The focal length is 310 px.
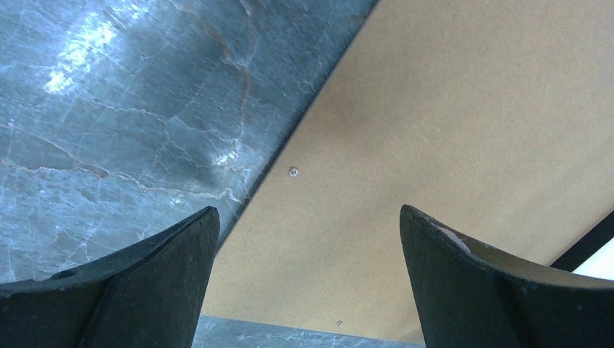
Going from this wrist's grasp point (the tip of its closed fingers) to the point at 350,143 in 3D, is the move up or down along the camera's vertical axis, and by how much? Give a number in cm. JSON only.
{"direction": "up", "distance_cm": 3.5}

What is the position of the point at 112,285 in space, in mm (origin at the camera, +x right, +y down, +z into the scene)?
(-45, 25, 70)

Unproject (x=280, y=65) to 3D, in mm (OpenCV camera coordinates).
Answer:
(-14, -48, 138)

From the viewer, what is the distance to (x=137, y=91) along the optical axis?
128 mm

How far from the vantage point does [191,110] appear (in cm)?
13.8

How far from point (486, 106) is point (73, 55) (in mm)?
202

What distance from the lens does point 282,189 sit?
17.2 cm

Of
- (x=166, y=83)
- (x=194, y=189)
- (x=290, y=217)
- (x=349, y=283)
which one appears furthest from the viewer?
(x=349, y=283)

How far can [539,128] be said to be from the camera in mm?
203

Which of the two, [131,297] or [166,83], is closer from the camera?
[131,297]

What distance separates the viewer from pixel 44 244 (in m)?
0.15

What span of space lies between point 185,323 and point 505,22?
19.8 centimetres

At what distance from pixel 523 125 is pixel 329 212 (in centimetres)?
13.5

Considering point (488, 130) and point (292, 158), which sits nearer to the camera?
point (292, 158)

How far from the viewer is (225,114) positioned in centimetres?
14.3

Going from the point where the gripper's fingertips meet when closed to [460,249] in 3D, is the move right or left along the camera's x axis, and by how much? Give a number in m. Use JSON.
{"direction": "right", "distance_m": 0.045}

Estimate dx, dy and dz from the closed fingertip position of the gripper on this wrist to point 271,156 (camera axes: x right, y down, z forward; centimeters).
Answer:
(-1.9, -2.8, 1.1)

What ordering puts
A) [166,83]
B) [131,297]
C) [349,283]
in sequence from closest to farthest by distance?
[131,297] → [166,83] → [349,283]

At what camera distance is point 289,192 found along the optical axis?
175 mm

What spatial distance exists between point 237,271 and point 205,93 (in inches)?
4.43

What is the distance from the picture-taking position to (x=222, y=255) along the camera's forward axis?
0.609ft

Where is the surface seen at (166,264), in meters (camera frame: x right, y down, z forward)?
(-0.044, 0.027, 0.095)

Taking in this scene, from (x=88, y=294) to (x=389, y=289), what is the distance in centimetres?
22.8

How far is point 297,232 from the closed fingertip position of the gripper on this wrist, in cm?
4.6

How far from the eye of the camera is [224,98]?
5.48 inches

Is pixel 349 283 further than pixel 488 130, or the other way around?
pixel 349 283

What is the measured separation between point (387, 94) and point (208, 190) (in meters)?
0.10
